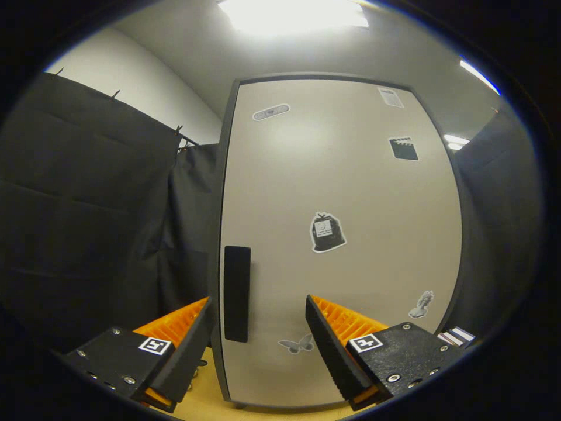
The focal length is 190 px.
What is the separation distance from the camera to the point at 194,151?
4.744 feet

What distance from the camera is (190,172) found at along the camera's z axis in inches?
53.29

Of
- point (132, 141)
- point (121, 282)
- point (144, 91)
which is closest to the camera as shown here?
point (121, 282)

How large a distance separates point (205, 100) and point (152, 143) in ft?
6.85

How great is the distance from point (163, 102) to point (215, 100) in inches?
45.29

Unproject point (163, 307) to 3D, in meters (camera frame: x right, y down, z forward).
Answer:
(-0.774, 0.752, 0.933)

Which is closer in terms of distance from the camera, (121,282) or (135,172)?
(121,282)

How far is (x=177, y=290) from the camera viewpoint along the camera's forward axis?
96.4 cm

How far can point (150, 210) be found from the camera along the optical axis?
1133 mm

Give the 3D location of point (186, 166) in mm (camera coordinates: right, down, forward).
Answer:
(-769, -416, 1376)

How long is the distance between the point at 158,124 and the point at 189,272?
4.669 ft

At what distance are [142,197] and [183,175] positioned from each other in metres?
0.39

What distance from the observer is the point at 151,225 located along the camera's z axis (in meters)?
1.12

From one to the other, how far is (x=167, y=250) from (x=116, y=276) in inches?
16.64

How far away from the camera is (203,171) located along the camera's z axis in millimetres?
1364

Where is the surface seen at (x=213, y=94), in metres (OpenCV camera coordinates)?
(-1.037, -2.212, 2.425)

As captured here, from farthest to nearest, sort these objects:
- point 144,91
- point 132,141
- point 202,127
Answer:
point 202,127 → point 144,91 → point 132,141

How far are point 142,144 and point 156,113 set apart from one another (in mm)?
971

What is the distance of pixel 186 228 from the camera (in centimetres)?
113.7

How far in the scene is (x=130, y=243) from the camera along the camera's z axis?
2.985 feet

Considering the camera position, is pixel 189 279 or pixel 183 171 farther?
pixel 183 171

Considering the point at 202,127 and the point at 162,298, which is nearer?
the point at 162,298

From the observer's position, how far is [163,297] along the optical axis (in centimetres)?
94.8
